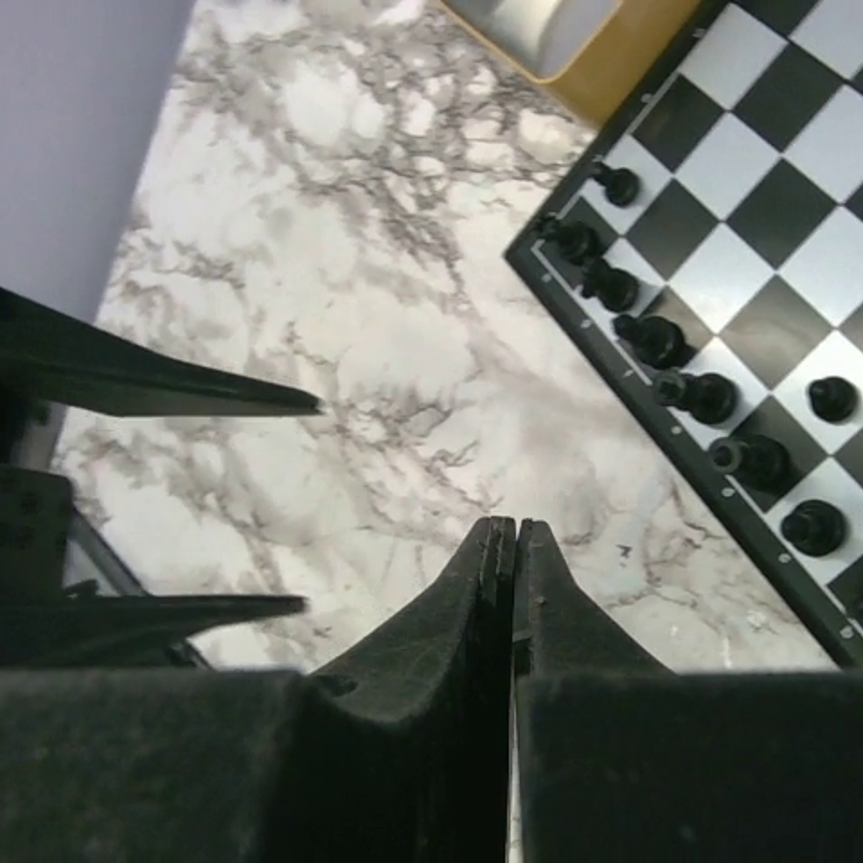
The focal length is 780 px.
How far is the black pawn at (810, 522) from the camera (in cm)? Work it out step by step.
Physical size ≈ 1.9 cm
Edge pixels: (796, 507), (836, 548)
Size in the image = √((836 - 796)² + (548 - 507)²) = 57 px
Distance from the camera = focal length · physical size / size in the image = 780 · 1.9 / 57 = 26.0 cm
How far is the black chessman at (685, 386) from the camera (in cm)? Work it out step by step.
Physical size ≈ 3.0 cm
Edge pixels: (659, 374), (732, 409)
Size in the image = √((732 - 659)² + (409 - 374)²) = 81 px
Distance from the camera = focal length · physical size / size in the image = 780 · 3.0 / 81 = 28.9 cm
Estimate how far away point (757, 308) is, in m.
0.290
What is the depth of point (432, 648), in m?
0.084
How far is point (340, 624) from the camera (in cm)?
42.7
